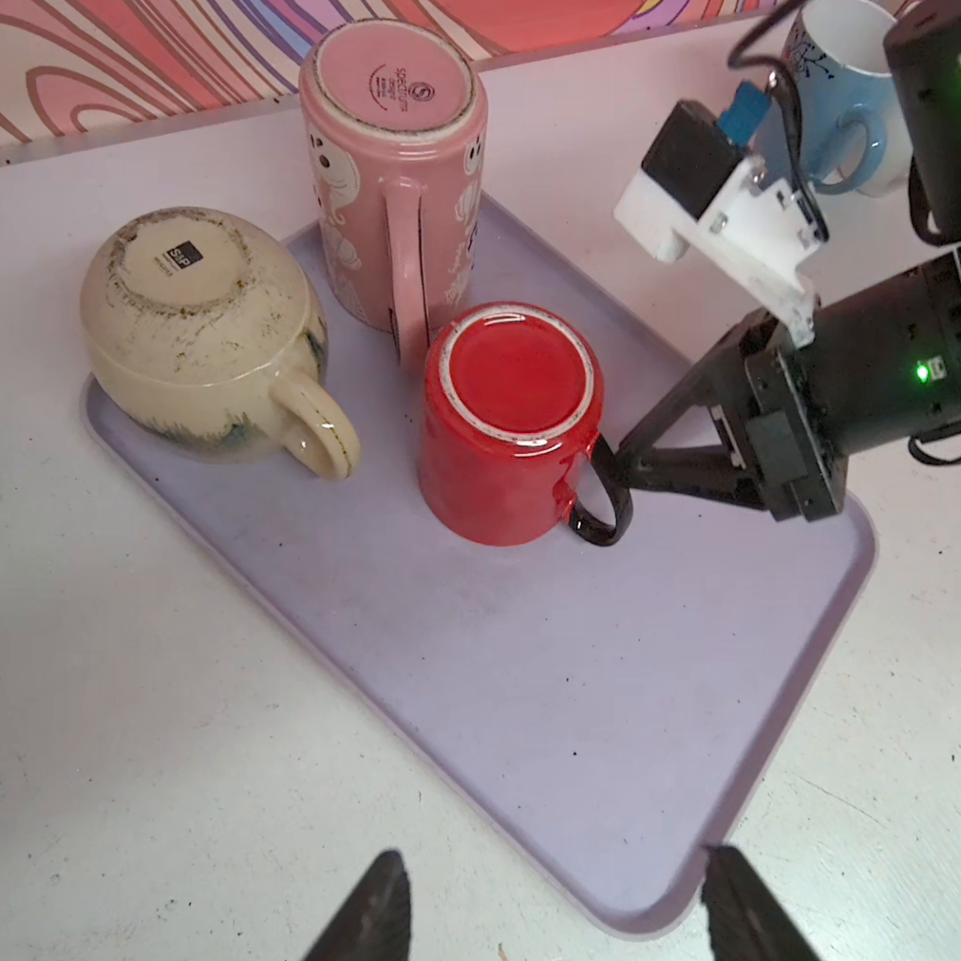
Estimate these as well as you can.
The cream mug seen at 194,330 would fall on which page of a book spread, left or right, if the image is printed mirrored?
right
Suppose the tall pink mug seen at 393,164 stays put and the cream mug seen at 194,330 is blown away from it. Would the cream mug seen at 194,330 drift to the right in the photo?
no
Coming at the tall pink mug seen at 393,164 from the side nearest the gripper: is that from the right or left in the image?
right
